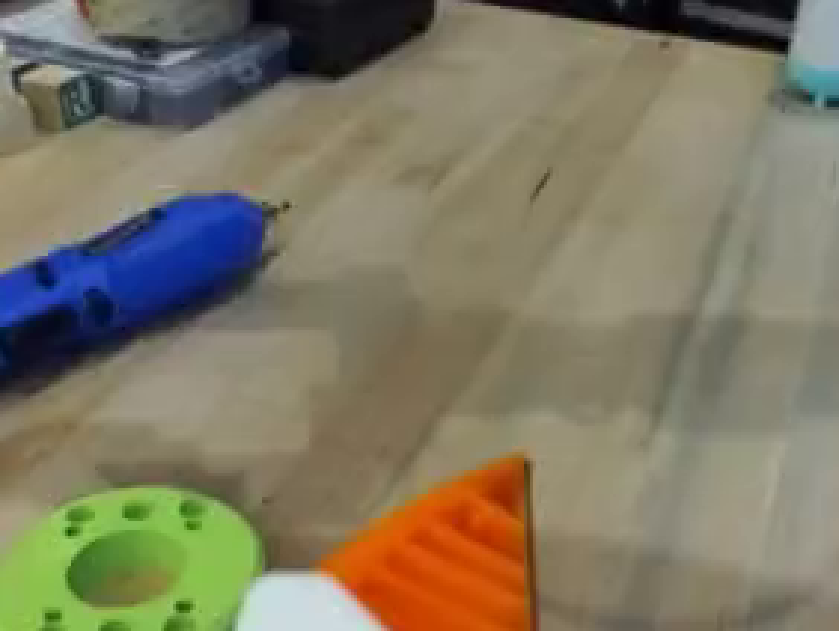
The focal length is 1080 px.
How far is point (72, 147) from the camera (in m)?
0.664
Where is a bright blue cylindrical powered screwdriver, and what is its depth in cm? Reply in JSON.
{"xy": [174, 257], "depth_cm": 50.0}
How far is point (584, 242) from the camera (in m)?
0.615
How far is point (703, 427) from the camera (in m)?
0.483
